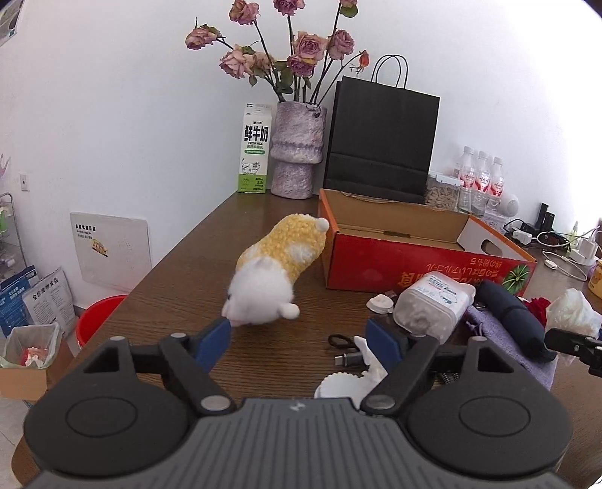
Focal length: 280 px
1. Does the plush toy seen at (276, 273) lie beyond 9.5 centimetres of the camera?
yes
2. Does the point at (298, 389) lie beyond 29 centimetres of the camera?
no
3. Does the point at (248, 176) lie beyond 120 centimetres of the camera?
no
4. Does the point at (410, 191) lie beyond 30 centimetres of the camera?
yes
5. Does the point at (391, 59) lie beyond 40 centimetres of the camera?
yes
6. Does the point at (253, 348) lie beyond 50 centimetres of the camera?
no
